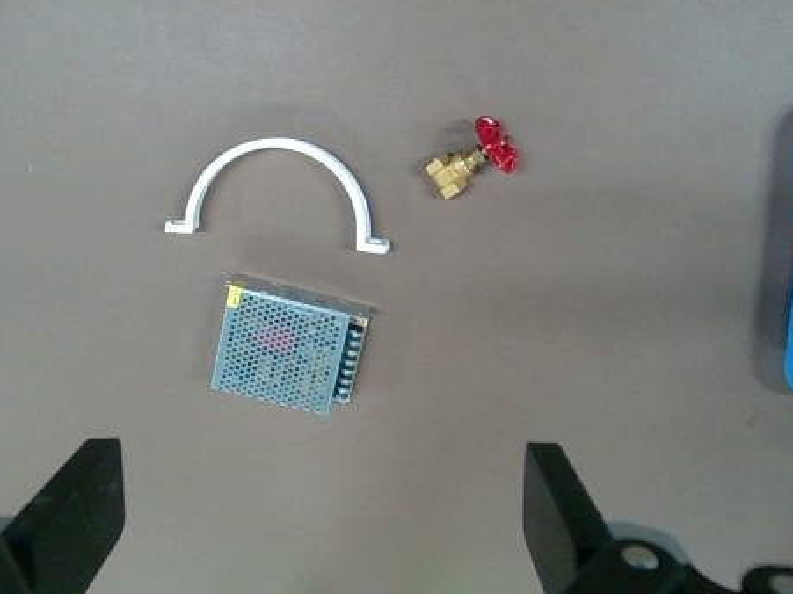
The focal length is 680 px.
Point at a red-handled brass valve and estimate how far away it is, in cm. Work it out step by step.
Position in the image: (452, 169)
Opposite edges: (435, 182), (507, 137)
Apparent size = √((507 − 435)² + (182 − 137)²) = 85 px
Actual size ≈ 7.0 cm
Distance = focal length × actual size / apparent size = 680 × 7.0 / 85 = 56.0 cm
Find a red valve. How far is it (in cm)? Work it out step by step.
Position in the image: (503, 153)
Opposite edges: (479, 119), (513, 170)
Apparent size = √((513 − 479)² + (170 − 119)²) = 61 px
Actual size ≈ 5.1 cm
Distance = focal length × actual size / apparent size = 680 × 5.1 / 61 = 56.9 cm
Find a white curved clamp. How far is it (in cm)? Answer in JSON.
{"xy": [178, 227], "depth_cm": 60.4}
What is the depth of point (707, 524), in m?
0.643
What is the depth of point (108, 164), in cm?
62.5
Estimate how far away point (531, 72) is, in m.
0.582
